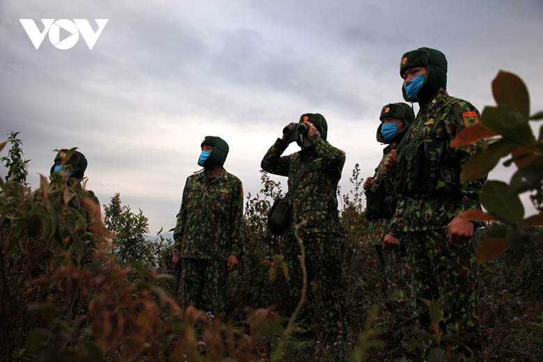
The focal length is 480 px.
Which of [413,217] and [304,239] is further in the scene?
[304,239]

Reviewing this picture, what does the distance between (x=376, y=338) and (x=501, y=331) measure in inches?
39.6

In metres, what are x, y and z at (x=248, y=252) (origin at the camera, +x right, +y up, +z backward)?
(-0.28, -0.86, -5.79)

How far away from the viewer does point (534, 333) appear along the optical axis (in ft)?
13.9

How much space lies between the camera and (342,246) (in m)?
5.88

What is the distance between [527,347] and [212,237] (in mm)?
3063

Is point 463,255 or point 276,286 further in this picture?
point 276,286

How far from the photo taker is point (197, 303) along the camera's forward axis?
517cm

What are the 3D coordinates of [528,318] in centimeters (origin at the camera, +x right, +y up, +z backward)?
(242, -129, -454)

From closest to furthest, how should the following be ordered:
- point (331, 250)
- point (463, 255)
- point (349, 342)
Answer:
1. point (463, 255)
2. point (349, 342)
3. point (331, 250)

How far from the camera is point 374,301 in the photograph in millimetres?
5207

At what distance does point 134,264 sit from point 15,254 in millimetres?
714

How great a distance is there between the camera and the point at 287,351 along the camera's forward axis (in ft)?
9.81

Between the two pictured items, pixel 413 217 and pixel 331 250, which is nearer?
pixel 413 217

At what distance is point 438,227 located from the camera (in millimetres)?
2746

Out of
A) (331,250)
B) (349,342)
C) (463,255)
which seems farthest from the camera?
(331,250)

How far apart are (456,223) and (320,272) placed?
237 centimetres

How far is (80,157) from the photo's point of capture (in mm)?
6238

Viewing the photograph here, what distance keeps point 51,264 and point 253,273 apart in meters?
4.38

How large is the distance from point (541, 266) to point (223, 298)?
13.5 feet

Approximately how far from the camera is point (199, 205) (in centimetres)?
533

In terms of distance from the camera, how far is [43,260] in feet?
4.96

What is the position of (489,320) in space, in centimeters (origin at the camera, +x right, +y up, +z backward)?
(208, -133, -458)
